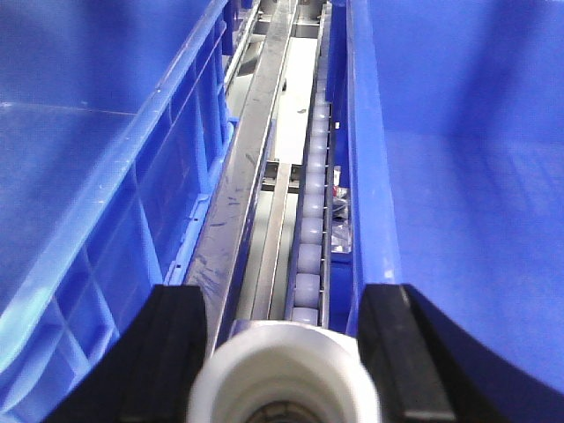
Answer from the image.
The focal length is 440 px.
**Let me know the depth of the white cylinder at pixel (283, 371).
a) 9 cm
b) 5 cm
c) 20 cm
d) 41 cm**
a)

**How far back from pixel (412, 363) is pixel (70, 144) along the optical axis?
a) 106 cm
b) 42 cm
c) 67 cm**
b)

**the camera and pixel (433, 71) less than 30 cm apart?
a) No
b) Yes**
a)

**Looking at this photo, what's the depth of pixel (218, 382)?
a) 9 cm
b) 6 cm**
a)

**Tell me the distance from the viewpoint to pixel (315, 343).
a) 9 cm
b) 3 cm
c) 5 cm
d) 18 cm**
a)

